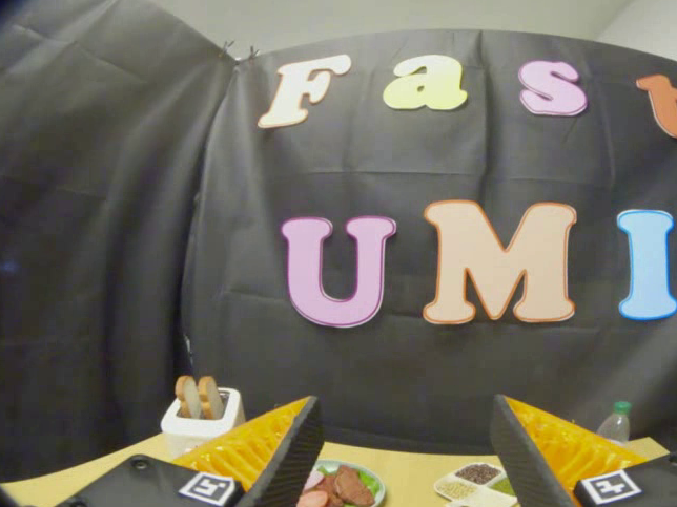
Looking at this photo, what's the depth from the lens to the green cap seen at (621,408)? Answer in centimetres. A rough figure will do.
35cm
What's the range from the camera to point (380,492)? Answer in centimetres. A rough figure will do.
46cm
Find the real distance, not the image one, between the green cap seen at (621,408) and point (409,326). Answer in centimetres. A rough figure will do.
50cm
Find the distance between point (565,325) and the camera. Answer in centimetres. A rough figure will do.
63cm
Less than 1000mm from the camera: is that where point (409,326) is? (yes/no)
Yes
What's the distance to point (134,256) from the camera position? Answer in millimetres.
873mm
